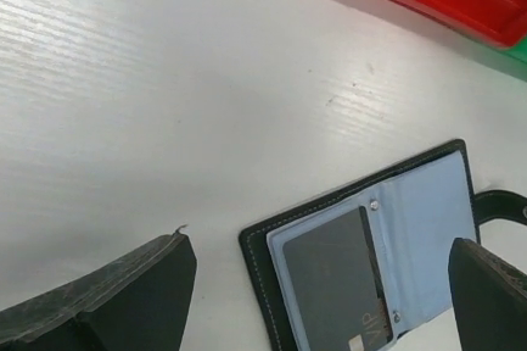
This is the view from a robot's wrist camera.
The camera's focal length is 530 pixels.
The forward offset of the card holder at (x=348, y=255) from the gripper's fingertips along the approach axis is 6.9 centimetres.
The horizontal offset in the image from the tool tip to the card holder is 1.1 centimetres to the right.
